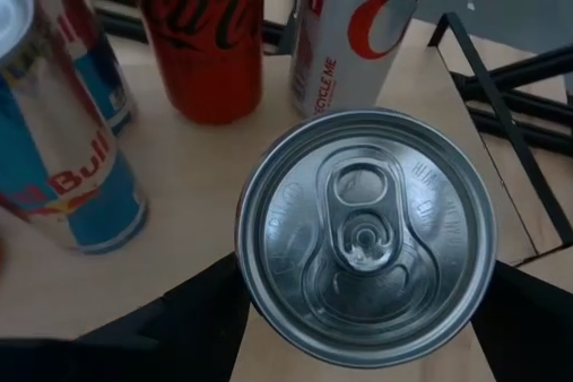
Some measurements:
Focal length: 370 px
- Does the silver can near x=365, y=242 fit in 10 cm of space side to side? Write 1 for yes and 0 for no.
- 1
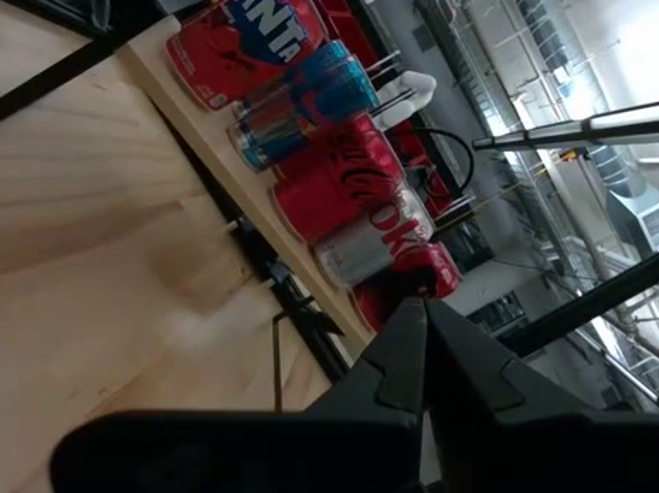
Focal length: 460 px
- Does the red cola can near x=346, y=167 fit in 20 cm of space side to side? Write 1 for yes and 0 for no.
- 1
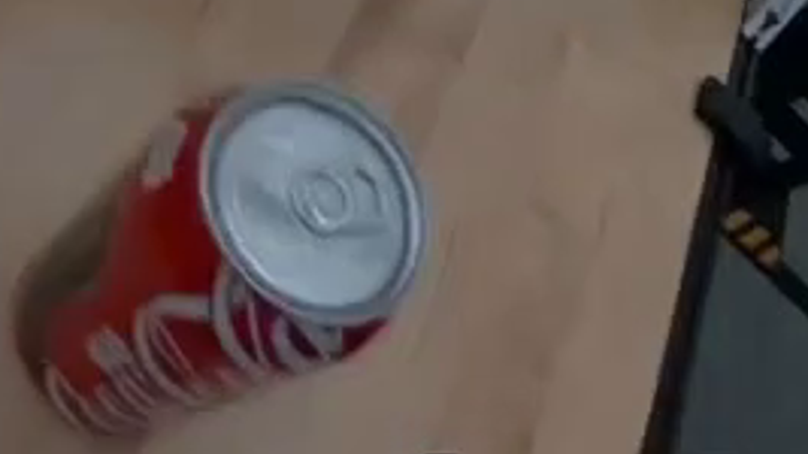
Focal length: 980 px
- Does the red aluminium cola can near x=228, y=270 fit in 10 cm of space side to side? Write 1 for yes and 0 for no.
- 1
